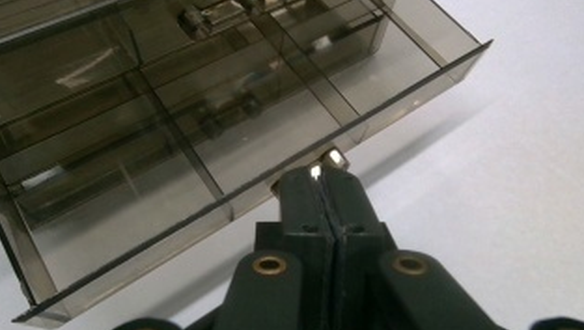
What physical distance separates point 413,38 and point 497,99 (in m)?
0.080

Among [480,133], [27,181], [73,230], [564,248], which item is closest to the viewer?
[27,181]

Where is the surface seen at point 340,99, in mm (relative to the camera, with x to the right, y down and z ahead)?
(29, -40, 250)

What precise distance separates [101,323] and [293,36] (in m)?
0.169

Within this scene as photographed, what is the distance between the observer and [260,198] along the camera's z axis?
16.7 cm

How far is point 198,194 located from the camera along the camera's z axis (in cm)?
21.3

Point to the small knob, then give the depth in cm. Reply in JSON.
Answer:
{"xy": [333, 155], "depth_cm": 17.0}

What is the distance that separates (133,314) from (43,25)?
125 mm

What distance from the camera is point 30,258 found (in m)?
0.144

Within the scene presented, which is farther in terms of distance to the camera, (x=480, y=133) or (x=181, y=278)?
(x=480, y=133)

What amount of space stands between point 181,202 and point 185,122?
0.042 m

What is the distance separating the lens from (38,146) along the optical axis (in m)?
0.168

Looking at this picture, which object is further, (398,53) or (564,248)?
(398,53)

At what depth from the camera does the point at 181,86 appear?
194 mm

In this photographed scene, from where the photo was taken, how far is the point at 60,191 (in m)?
0.192

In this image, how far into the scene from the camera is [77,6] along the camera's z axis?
0.131 meters

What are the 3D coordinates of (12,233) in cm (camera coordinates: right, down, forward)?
(-10.0, 2.5, 13.8)

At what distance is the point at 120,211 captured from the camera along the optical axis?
0.666 feet
